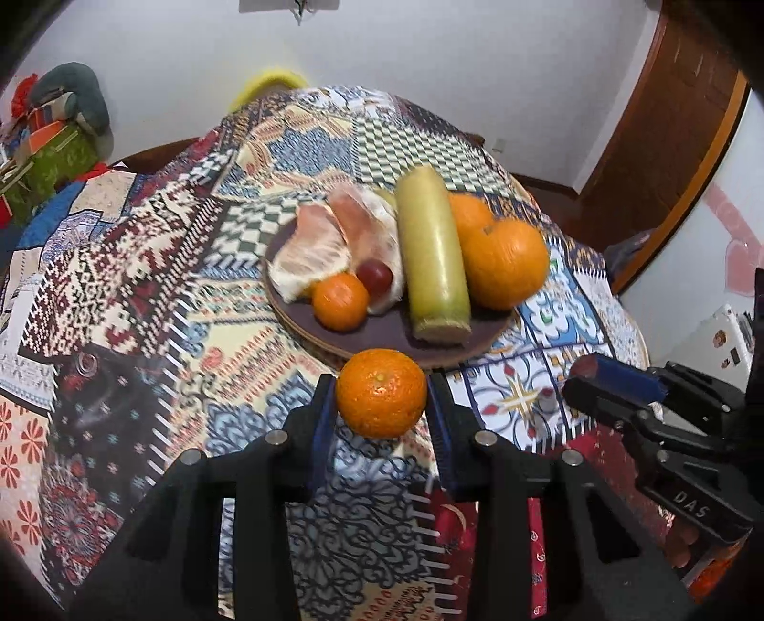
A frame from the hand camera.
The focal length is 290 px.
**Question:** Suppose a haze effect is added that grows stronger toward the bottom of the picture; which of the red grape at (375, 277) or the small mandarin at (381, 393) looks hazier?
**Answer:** the small mandarin

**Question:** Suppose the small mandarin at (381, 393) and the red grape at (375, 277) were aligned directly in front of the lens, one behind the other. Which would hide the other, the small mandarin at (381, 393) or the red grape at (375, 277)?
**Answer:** the small mandarin

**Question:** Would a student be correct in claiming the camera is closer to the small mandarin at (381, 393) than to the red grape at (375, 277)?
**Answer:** yes

